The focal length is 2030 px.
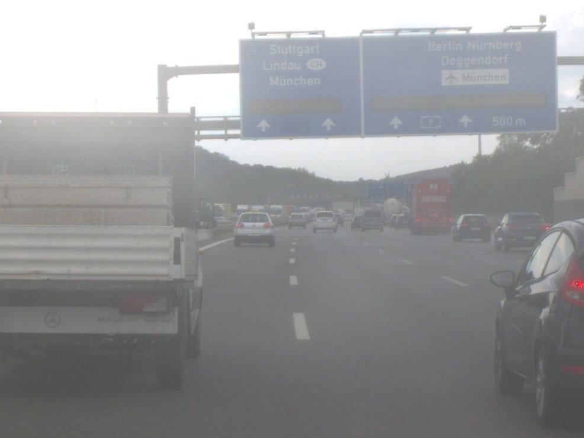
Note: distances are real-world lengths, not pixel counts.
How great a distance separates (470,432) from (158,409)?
2.61 meters

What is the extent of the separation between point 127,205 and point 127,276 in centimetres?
201

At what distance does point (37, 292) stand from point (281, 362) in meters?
6.62

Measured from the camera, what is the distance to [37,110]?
54.3 ft

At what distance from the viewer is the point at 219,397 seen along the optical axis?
16.7 meters

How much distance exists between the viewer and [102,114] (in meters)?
16.6

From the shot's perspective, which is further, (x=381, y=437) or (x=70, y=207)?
(x=70, y=207)

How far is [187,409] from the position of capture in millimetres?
15047

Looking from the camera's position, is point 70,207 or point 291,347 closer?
point 70,207

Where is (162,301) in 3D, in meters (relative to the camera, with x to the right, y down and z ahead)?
(-0.89, 0.56, 13.87)

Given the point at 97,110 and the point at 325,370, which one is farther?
the point at 325,370

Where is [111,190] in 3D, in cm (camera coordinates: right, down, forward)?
(-141, -22, 1582)

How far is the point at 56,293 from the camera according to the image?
1384 cm

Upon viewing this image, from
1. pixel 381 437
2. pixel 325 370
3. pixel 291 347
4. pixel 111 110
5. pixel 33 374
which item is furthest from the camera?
pixel 291 347

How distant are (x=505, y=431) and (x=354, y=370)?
5.23 meters

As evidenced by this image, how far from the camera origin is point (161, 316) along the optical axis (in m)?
14.2

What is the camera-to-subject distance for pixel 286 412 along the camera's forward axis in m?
15.5

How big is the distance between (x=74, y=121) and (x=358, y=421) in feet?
11.8

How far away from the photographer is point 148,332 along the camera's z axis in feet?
46.4

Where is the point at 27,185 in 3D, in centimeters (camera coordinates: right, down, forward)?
(-207, -26, 1593)

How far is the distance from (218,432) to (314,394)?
2.91m

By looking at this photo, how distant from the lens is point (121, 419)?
47.7 ft

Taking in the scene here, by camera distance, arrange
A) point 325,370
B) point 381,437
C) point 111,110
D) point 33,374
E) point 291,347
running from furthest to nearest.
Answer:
point 291,347
point 325,370
point 111,110
point 33,374
point 381,437
